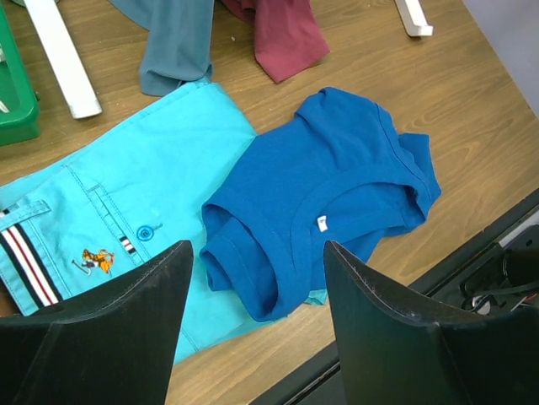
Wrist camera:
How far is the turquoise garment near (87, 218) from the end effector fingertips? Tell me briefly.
Distance is 24.3 cm.
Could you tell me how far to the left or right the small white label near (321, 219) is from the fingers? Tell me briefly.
6.1 cm to the right or so.
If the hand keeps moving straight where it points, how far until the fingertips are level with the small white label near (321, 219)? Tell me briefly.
Roughly 14.2 cm.
